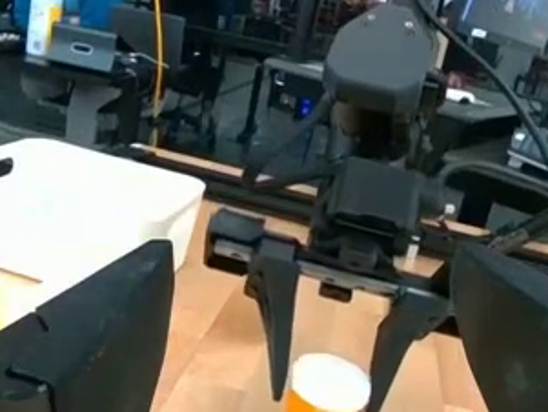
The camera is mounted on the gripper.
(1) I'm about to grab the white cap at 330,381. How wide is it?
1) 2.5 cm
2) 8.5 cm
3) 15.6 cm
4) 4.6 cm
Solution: 4) 4.6 cm
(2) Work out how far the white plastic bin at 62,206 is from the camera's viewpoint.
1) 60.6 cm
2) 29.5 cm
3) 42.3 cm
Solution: 1) 60.6 cm
